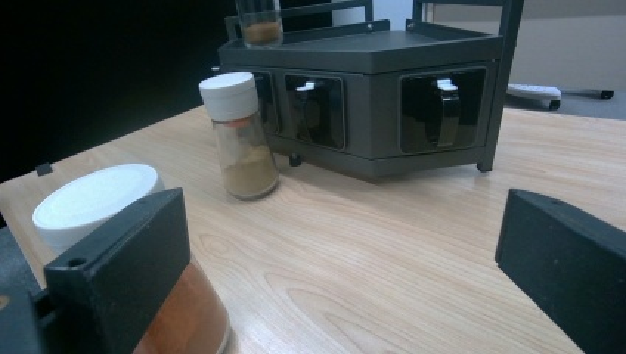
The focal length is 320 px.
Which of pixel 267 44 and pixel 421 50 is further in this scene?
pixel 267 44

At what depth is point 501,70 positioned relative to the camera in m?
0.312

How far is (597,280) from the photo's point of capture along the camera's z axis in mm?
62

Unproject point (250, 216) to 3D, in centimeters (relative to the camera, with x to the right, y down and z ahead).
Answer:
(-7.0, 4.3, 36.9)

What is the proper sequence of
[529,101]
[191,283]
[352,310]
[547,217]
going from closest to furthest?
1. [547,217]
2. [191,283]
3. [352,310]
4. [529,101]

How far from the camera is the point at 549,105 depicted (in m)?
1.889

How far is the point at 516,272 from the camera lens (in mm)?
84

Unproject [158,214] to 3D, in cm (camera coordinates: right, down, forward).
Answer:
(-3.8, 0.9, 7.9)

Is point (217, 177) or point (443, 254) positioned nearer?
point (443, 254)

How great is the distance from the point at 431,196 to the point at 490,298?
136 millimetres

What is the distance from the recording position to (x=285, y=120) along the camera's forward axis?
42.1 centimetres

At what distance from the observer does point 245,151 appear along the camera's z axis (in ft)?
1.199

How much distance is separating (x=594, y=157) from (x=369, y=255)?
31.1cm

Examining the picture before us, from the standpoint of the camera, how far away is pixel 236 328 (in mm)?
245

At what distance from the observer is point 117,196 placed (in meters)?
0.156

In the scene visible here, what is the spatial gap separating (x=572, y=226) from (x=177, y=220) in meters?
0.095

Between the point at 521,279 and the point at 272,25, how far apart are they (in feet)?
1.514

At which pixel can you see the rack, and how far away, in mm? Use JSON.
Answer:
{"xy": [369, 95], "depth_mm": 320}
